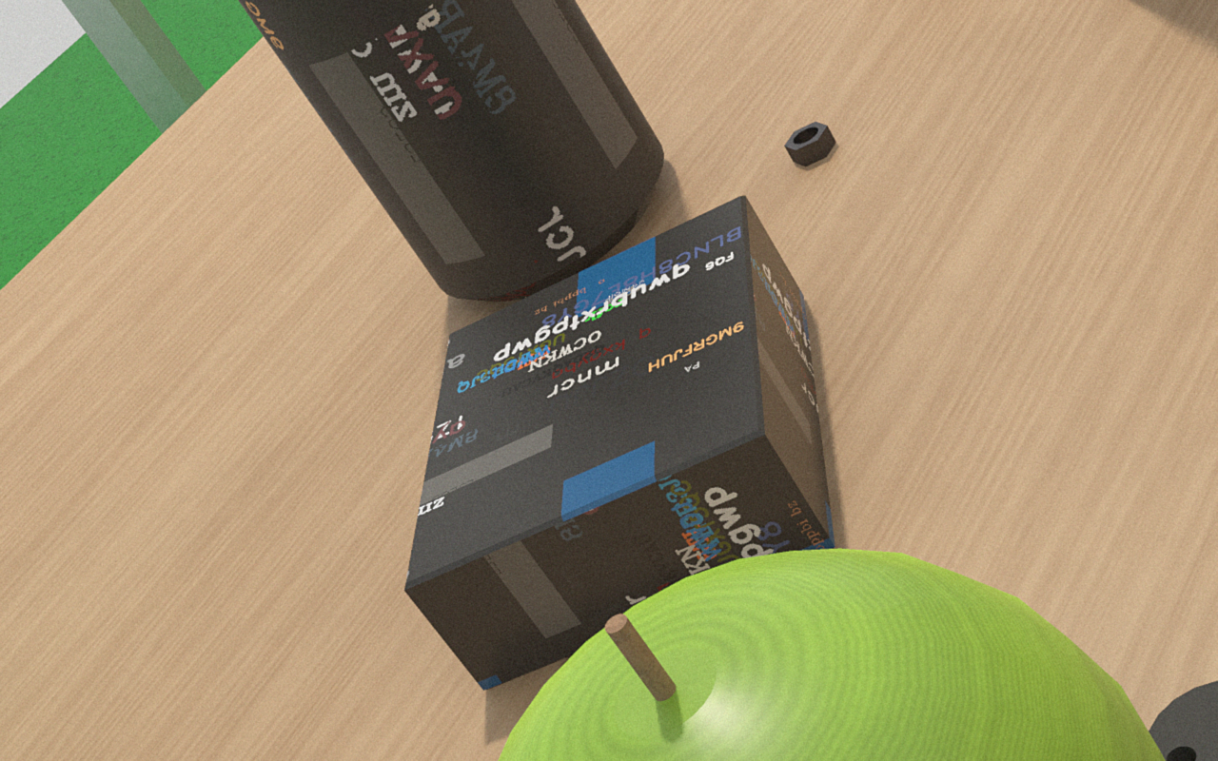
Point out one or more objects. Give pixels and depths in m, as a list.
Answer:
- nut (810, 144): 0.426 m

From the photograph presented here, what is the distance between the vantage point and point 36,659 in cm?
43.7

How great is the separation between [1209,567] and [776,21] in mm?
270

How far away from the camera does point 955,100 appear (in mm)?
417

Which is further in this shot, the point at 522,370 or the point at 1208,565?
the point at 522,370

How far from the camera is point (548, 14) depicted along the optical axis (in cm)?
42.5

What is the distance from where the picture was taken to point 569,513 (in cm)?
31.3

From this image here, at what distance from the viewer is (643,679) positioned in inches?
7.27

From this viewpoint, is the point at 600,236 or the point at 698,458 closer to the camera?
the point at 698,458

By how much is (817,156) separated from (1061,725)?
261 millimetres

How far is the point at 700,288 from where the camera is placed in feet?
1.146

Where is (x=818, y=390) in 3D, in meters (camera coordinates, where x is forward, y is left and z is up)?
(0.355, -0.040, -0.002)

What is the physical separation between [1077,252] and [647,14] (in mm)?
241

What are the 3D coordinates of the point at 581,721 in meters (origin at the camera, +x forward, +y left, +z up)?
(0.192, 0.003, -0.035)

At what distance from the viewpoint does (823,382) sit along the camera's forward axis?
35.7 cm

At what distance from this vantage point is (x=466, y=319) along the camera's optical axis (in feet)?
1.508
